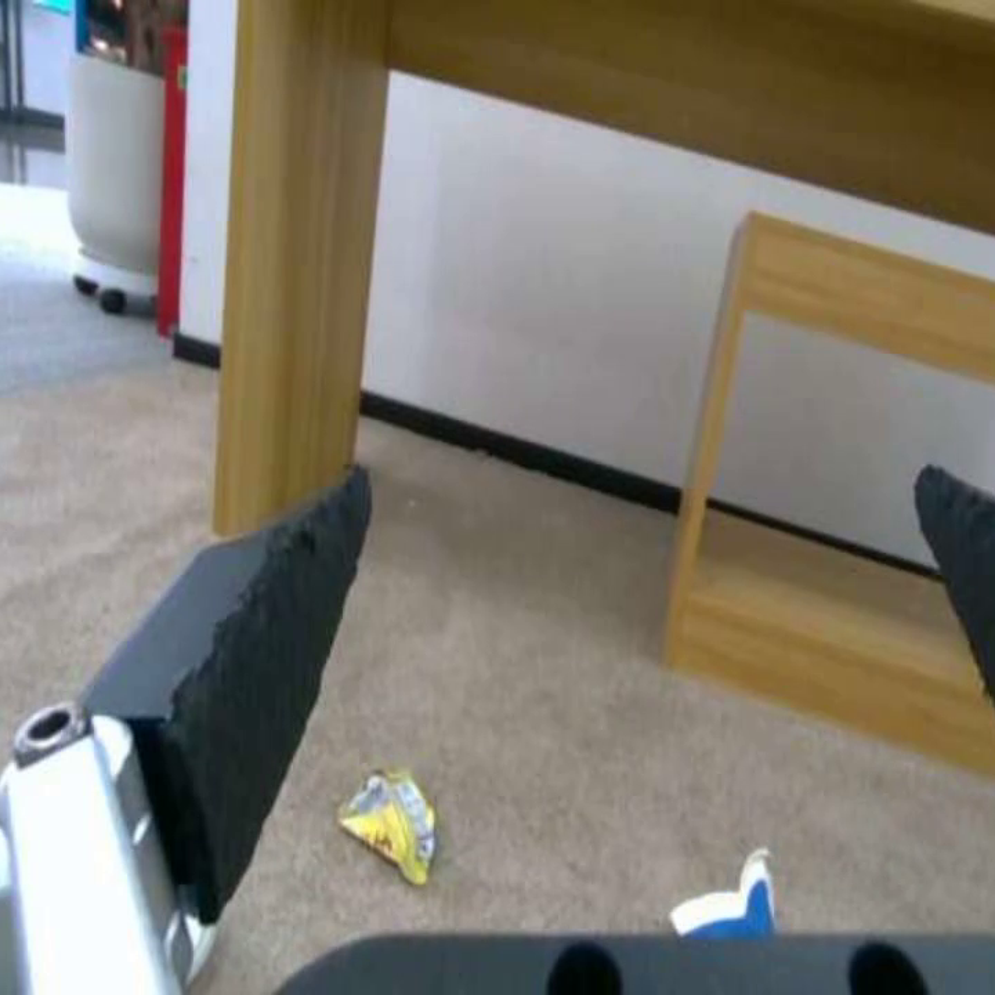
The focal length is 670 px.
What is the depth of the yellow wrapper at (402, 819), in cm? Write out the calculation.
True size ≈ 5.7 cm
Opposite edges: (376, 853), (423, 794)
Size in the image = √((423 − 376)² + (853 − 794)²) = 75 px
Depth = focal length × true size / size in the image = 670 × 5.7 / 75 = 50.9 cm
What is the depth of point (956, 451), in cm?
132.4
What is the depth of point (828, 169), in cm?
102.4
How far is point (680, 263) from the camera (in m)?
1.350
